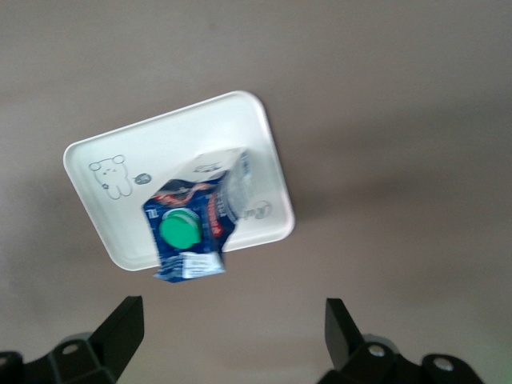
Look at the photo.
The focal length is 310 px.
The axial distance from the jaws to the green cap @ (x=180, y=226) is 9 centimetres.
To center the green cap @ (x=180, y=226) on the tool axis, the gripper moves 5 centimetres to the left and 2 centimetres up.
